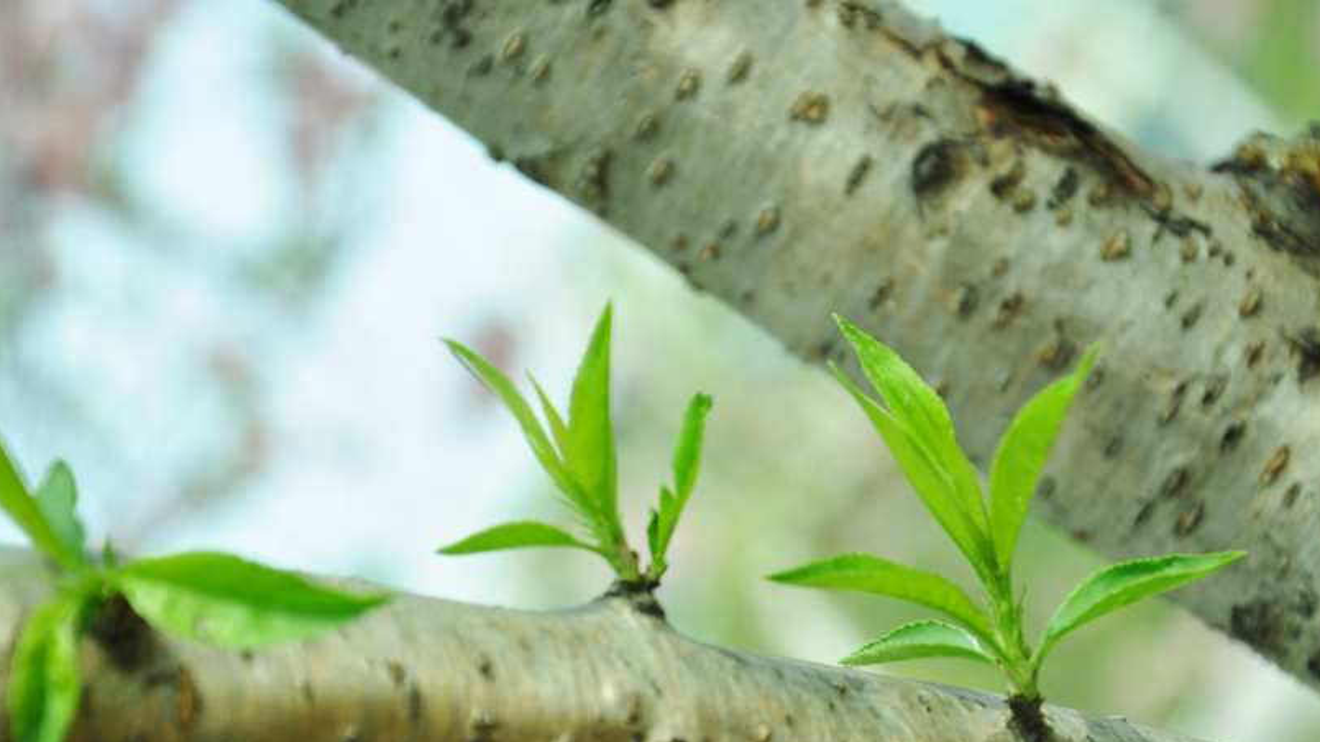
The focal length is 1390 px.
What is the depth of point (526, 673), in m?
0.219
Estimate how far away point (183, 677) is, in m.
0.195
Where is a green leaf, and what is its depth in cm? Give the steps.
Location: (235, 601)
Edge pixels: (114, 580), (383, 601)
Size in the image = √((383 - 114)² + (601 - 580)²) = 270 px
Physical size ≈ 3.6 cm
Distance from the camera = focal length · physical size / size in the image = 1390 · 3.6 / 270 = 18.5 cm
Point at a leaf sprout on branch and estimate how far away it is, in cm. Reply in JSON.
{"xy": [105, 580], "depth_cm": 18.9}
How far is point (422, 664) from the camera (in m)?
0.212
